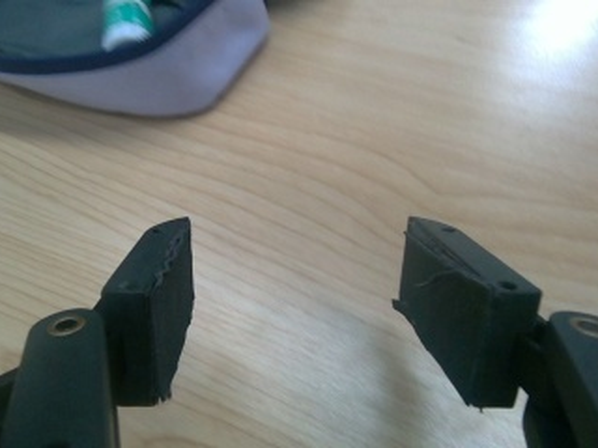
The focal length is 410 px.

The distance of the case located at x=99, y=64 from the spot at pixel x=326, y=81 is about 104 millimetres.
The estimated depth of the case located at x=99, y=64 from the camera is 161 millimetres.
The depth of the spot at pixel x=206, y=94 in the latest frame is 185 millimetres.
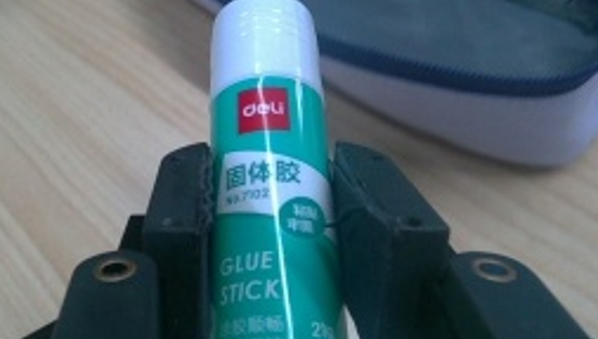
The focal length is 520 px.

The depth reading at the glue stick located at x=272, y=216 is 88 millimetres.
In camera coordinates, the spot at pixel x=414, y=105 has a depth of 171 millimetres.
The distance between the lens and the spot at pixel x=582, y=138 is 176 millimetres.
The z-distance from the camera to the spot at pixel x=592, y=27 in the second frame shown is 220 millimetres.
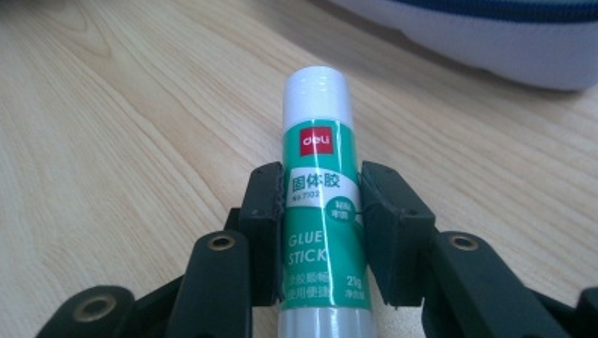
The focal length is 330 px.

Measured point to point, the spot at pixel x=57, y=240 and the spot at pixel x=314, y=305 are 115 millimetres apart.
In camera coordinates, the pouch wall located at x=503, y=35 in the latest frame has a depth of 125 millimetres.
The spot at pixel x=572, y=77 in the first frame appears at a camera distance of 195 millimetres.
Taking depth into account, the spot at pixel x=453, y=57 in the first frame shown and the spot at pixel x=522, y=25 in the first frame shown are 47 millimetres apart.
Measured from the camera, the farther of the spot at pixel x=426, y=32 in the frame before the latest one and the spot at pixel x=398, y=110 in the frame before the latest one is the spot at pixel x=426, y=32 in the frame before the latest one.
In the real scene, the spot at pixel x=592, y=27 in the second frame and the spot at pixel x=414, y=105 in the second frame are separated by 100 millimetres, point to point.
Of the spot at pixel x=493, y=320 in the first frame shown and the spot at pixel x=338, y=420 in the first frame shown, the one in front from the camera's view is the spot at pixel x=493, y=320 in the first frame shown.
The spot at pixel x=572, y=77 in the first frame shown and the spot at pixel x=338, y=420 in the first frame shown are 185 millimetres apart.
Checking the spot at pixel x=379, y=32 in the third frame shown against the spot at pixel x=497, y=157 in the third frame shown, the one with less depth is the spot at pixel x=497, y=157 in the third frame shown.
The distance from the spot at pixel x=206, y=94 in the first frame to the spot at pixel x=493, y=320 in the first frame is 156 millimetres.
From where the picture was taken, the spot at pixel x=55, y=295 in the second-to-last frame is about 154 millimetres away.
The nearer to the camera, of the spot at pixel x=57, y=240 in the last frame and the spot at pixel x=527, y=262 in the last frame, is the spot at pixel x=527, y=262 in the last frame.
